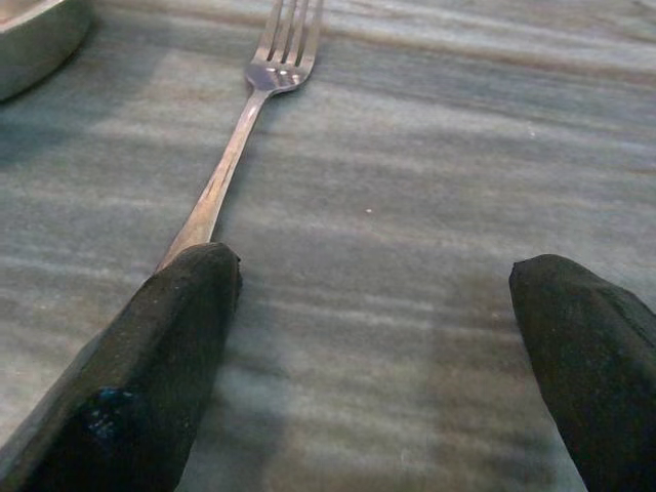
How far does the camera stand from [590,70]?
0.562 ft

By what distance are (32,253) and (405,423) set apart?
100 millimetres

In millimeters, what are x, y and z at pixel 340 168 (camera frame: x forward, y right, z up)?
(130, 3, 22)

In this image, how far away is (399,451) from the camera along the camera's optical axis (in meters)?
0.086

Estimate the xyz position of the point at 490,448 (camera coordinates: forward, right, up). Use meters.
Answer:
(0.087, 0.034, -0.044)

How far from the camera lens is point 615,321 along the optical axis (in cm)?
6.7

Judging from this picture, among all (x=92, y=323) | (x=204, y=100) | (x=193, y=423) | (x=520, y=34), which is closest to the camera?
(x=193, y=423)

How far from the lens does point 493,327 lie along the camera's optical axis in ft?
0.337

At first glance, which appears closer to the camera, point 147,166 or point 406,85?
point 147,166

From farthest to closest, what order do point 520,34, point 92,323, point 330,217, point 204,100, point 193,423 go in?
point 520,34, point 204,100, point 330,217, point 92,323, point 193,423

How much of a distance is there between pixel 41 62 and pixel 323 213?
0.105m

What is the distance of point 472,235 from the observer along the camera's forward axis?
0.118 metres

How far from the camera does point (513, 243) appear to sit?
0.118 m

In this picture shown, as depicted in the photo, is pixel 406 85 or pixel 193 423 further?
pixel 406 85

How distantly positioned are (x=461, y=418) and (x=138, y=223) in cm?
9.4

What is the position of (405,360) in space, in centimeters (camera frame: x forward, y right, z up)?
(9.7, 1.8, -2.8)

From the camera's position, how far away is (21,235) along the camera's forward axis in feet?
0.354

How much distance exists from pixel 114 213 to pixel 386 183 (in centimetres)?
7.8

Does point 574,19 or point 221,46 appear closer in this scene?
point 221,46

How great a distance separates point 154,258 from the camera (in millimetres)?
107

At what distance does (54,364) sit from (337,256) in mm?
70

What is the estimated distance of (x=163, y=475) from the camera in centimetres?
6.4

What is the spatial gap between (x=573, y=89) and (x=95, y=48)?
0.604ft
